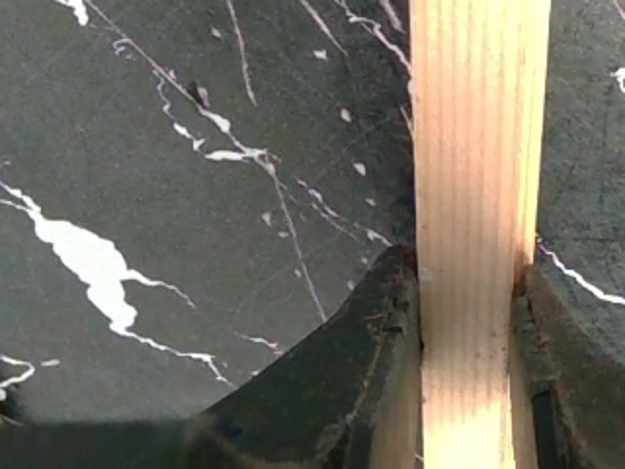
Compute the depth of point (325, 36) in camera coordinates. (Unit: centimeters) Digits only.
12.9
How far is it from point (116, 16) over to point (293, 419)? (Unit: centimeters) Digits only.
7.6
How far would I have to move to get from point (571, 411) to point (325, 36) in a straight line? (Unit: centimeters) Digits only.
7.3
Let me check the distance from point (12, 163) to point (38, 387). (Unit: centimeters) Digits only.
5.5
